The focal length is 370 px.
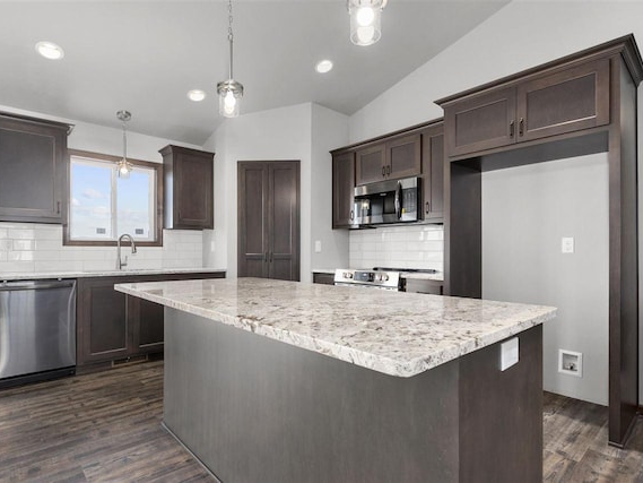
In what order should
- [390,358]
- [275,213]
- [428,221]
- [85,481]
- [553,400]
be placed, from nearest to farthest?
[390,358], [85,481], [553,400], [428,221], [275,213]

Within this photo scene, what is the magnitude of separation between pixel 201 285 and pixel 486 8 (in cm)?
326

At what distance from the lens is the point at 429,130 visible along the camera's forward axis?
3.48m

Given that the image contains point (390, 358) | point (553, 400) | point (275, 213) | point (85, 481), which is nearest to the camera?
point (390, 358)

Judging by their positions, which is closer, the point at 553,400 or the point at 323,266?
the point at 553,400

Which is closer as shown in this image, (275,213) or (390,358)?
(390,358)

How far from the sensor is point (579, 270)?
2.81 metres

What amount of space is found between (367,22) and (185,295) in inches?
50.2

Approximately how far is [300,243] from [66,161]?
2482 mm

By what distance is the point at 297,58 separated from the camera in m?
3.48

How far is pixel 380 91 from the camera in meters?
4.21

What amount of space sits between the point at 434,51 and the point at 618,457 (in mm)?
3474

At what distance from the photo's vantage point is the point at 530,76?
247 cm

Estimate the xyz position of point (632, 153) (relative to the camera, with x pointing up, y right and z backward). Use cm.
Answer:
(56, 198, -243)

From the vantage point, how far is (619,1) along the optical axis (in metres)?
2.59

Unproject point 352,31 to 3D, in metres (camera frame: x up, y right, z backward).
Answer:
(0.77, 0.11, -1.36)

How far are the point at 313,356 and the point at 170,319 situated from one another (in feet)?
4.30

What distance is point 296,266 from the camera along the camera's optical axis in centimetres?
420

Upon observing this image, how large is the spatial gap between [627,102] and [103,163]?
15.2 feet

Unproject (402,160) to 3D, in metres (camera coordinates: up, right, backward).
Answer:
(0.81, 0.81, -3.72)

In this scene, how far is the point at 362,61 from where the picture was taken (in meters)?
3.67

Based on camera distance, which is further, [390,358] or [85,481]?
[85,481]

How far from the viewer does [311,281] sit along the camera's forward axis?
415 cm
